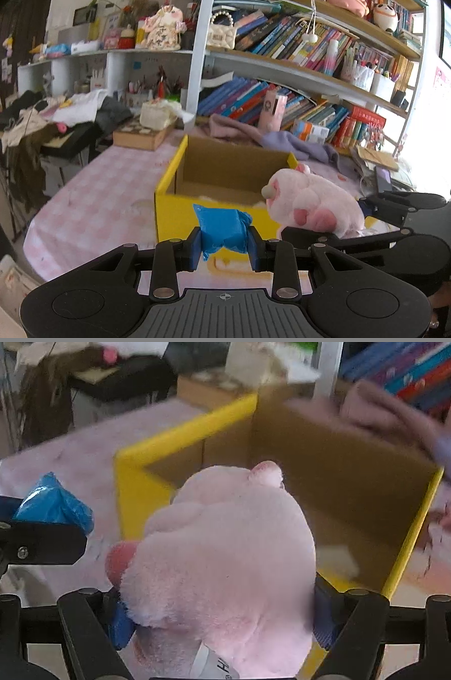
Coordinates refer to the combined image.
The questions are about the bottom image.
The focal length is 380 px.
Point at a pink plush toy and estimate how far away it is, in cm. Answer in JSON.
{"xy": [229, 558], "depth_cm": 10.2}
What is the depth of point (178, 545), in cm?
10.3
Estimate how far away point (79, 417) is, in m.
0.864
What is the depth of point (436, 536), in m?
0.430
